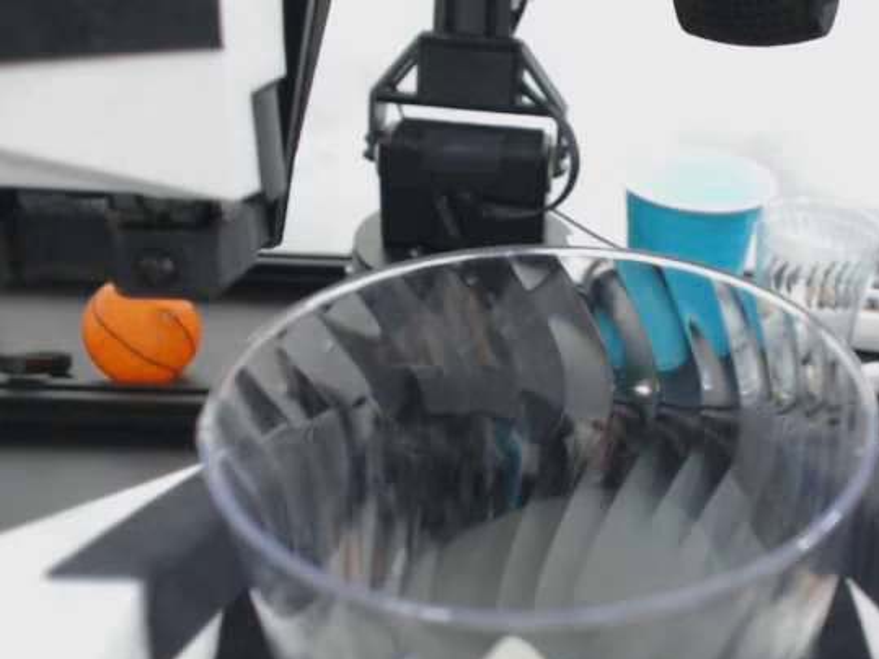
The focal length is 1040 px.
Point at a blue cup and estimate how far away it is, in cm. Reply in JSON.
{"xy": [695, 227], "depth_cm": 59.4}
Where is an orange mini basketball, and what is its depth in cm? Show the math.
Position in the image: (142, 331)
Opposite edges: (82, 326), (200, 351)
Span in pixels = √((200 - 82)² + (351 - 326)²) = 121 px
Actual span ≈ 6.4 cm
Depth = focal length × actual span / span in pixels = 1040 × 6.4 / 121 = 55.0 cm
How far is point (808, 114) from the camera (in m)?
0.79
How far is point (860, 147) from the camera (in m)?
0.78
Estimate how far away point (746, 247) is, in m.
0.62
